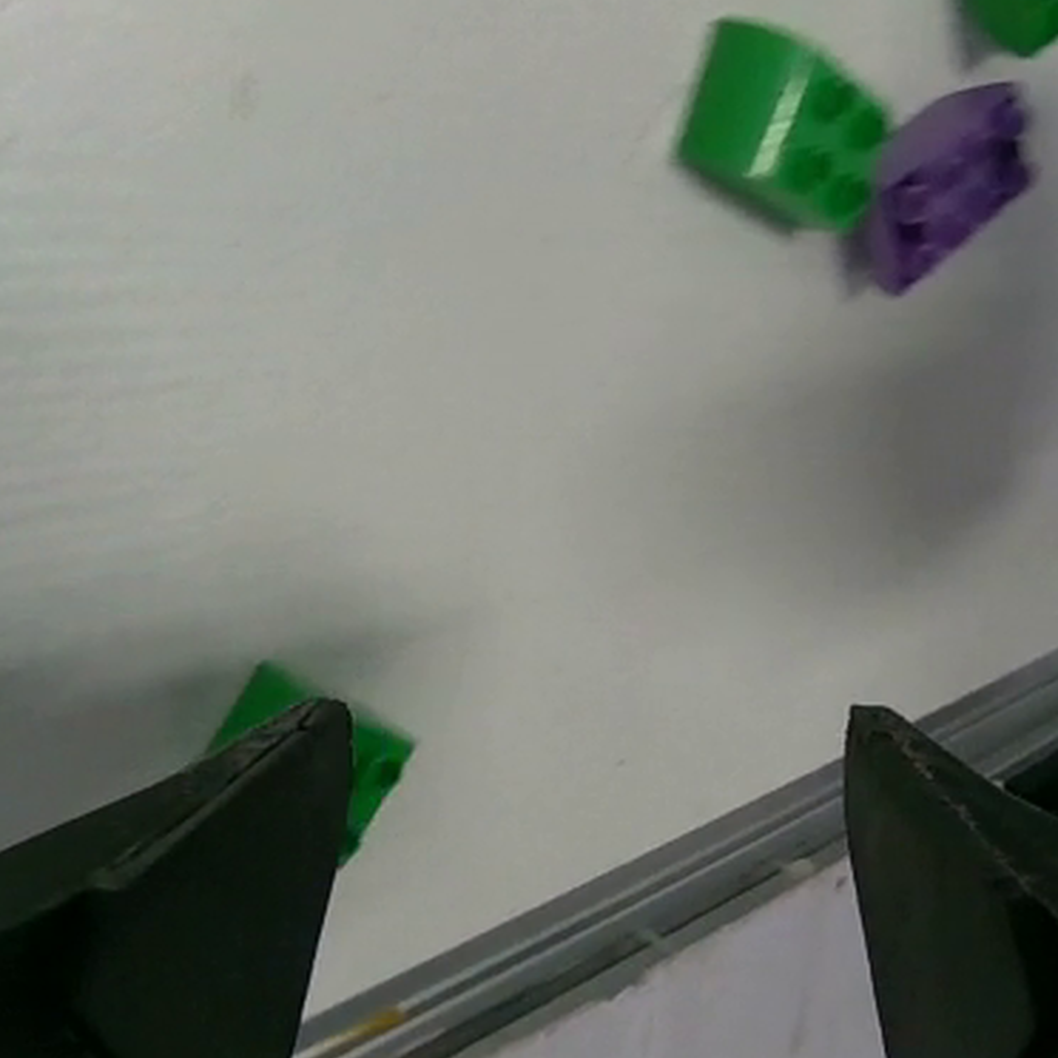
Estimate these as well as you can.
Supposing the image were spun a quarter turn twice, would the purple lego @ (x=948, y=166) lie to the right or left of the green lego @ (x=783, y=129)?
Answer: Left
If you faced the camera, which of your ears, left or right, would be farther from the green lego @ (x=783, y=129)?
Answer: Right
